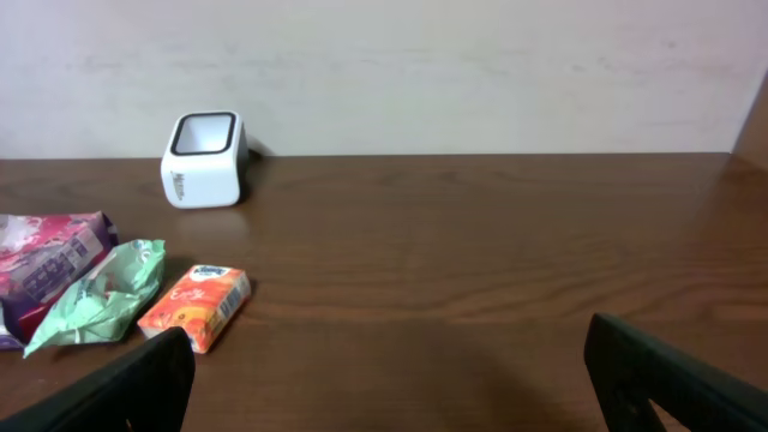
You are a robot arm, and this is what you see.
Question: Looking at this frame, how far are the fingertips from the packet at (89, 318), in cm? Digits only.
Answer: 28.3

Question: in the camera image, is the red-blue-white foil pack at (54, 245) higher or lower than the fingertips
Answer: higher

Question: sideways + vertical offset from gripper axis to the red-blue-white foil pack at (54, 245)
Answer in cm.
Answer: left: 27.2, down: 8.5

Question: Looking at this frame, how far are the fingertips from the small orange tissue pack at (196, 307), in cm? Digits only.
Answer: 24.7

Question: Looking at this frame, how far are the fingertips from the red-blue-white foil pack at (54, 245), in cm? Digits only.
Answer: 35.3

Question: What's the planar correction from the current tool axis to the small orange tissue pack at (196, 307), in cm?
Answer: left: 14.1, down: 11.6

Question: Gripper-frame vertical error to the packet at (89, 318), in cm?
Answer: down: 11.4

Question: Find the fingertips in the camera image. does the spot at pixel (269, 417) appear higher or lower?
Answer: lower

